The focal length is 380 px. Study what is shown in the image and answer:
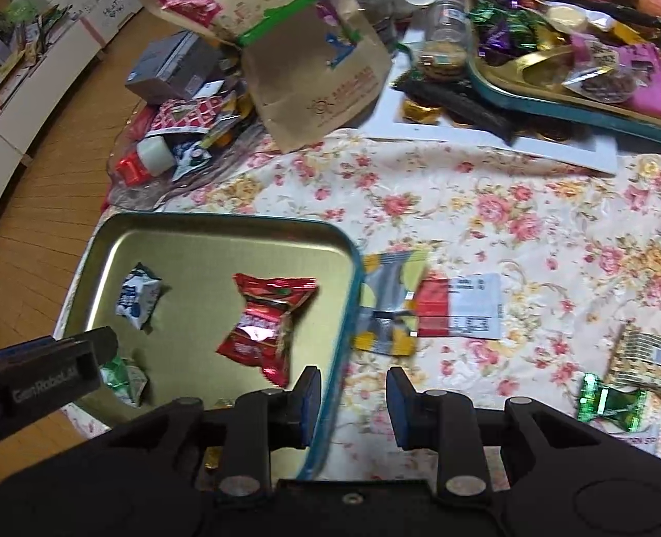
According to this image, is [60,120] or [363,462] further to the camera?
[60,120]

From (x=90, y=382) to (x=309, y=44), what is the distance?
0.32m

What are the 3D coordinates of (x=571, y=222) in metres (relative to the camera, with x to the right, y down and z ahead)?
(0.190, -0.038, 0.261)

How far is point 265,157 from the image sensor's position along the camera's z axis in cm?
37.5

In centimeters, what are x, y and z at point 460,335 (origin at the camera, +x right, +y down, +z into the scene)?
(9.0, 4.6, 25.4)

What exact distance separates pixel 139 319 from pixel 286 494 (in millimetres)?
325

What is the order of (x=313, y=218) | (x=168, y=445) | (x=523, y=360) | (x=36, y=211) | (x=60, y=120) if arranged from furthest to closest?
(x=60, y=120), (x=36, y=211), (x=313, y=218), (x=523, y=360), (x=168, y=445)

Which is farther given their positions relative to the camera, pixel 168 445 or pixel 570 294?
pixel 570 294

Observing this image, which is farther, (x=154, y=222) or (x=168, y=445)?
(x=154, y=222)

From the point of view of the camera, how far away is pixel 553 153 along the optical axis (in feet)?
0.89

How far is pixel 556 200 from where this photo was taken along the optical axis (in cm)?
26.9

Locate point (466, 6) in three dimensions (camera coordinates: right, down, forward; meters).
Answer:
(0.131, -0.265, 0.304)

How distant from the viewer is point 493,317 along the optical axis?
0.25 meters

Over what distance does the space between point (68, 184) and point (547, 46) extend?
54.96 inches

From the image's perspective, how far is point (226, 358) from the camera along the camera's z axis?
0.29 m

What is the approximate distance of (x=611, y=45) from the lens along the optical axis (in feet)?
0.79

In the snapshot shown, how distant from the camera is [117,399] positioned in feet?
1.05

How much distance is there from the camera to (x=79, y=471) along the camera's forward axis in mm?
51

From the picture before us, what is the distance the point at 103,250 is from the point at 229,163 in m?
0.18

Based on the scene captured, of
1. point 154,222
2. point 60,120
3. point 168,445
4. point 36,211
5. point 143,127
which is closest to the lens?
point 168,445

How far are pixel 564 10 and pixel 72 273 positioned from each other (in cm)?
115.6

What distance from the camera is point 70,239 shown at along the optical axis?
0.96 meters

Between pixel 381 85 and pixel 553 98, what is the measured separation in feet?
0.56
